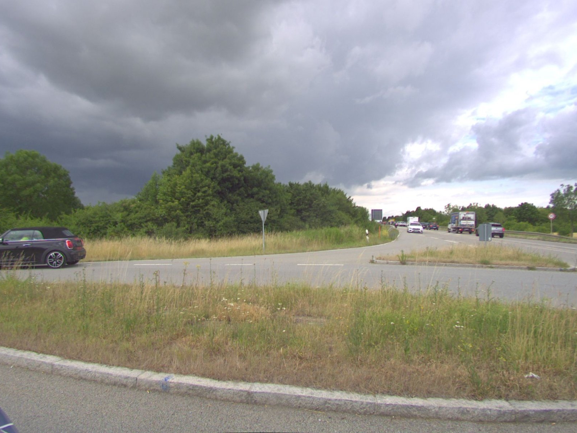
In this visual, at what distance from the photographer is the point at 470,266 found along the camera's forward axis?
1198 cm

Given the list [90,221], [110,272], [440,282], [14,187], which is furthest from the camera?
[14,187]

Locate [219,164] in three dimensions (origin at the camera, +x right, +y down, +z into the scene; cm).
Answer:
(-620, -452, 3169)

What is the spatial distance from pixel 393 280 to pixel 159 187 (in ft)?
82.1

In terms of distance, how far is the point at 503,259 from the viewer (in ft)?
40.3

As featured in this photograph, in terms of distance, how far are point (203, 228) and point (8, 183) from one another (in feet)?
52.7

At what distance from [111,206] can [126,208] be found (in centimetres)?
120

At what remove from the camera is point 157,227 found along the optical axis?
28337 mm

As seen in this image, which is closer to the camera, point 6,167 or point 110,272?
point 110,272

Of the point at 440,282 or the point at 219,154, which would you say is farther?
the point at 219,154

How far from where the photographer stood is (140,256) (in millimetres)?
17351

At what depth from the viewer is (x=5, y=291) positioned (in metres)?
6.08

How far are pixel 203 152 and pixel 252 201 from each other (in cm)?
638

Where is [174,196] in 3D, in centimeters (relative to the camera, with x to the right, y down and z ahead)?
(-967, -166, 2966)

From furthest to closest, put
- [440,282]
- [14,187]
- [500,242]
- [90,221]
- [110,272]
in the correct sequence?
[14,187] → [90,221] → [500,242] → [110,272] → [440,282]

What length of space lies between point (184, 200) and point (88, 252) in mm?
17467

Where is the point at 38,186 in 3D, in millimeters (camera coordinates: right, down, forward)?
(-20417, -2372, 27942)

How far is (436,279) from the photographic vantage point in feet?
30.3

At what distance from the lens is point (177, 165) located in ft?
114

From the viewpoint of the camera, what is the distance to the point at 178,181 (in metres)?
29.7

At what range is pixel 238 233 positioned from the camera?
30.8 meters

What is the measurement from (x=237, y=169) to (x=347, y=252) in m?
18.3

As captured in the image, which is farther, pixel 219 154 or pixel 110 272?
pixel 219 154
